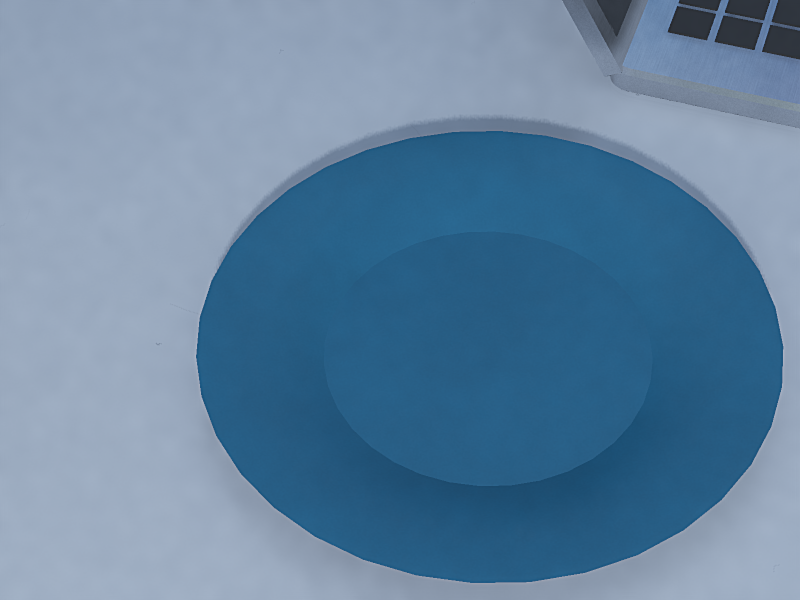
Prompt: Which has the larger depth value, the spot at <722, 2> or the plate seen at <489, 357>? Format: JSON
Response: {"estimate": "spot at <722, 2>"}

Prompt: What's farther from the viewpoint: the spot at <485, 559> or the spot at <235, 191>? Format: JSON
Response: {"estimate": "spot at <235, 191>"}

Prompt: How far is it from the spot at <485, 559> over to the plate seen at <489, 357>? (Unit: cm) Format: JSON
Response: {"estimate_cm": 9}

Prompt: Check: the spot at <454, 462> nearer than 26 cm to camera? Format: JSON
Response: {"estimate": false}

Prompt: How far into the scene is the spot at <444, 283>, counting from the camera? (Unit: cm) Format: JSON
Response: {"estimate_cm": 61}

